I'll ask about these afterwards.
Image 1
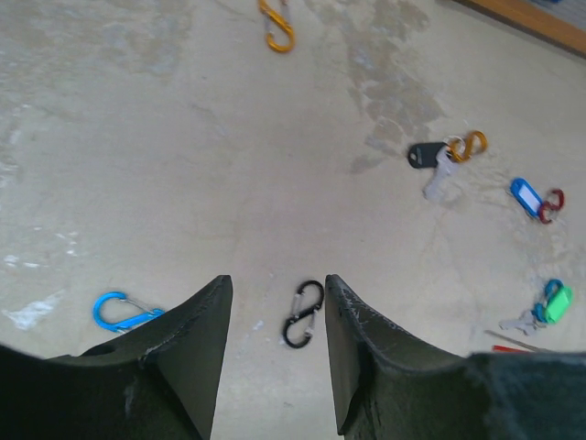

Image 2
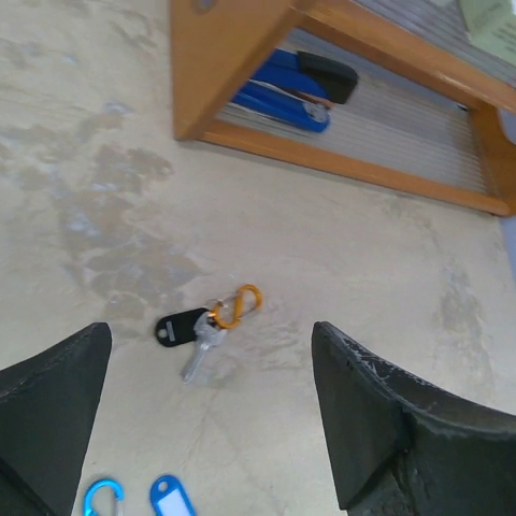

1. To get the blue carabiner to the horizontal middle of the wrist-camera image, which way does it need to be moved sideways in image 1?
right
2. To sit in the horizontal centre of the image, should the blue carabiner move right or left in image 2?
right
